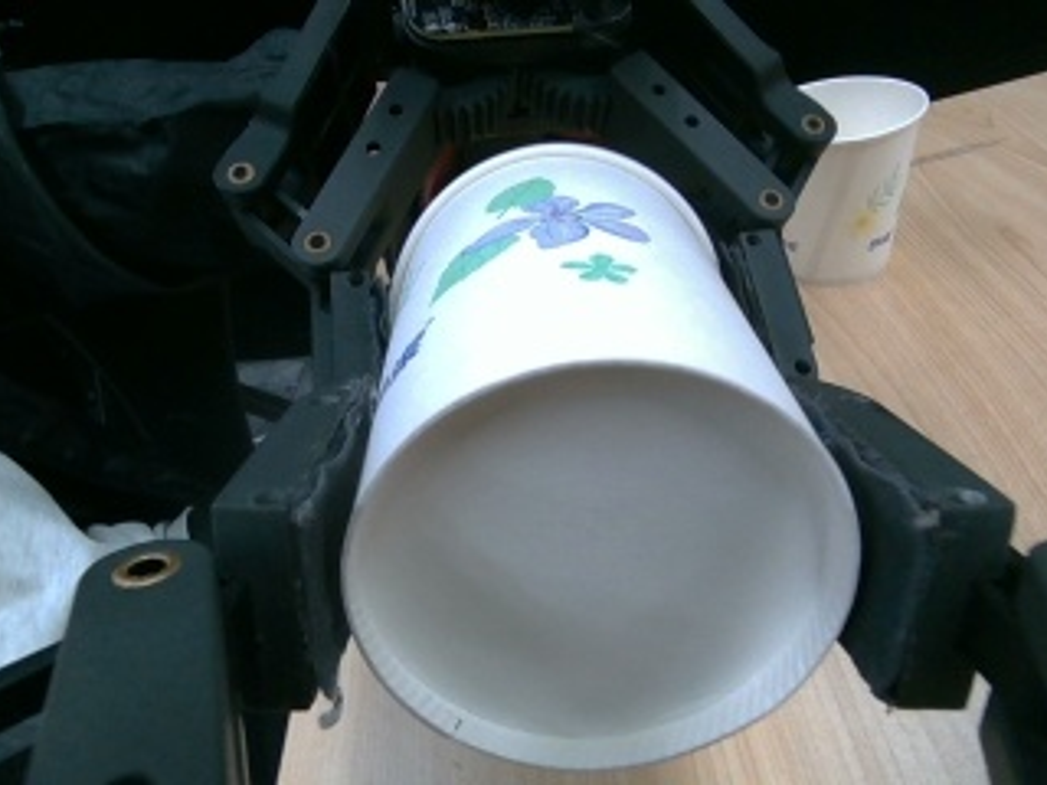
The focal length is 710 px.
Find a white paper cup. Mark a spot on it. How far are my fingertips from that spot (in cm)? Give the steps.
Where the fingertips would meet: pixel (575, 433), depth ≈ 11.2 cm
White paper cup: pixel (600, 564), depth ≈ 7.5 cm
Ahead = object depth − fingertip depth = 7.5 − 11.2 = -3.7 cm
Right of the fingertips ≈ 0.0 cm
Down from the fingertips ≈ 1.2 cm
Straight-line distance = √(ahead² + right² + down²) = √((-3.7)² + 0.0² + 1.2²) = 3.9 cm
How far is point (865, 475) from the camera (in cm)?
7.9
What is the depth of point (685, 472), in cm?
7.2
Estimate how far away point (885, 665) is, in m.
0.076
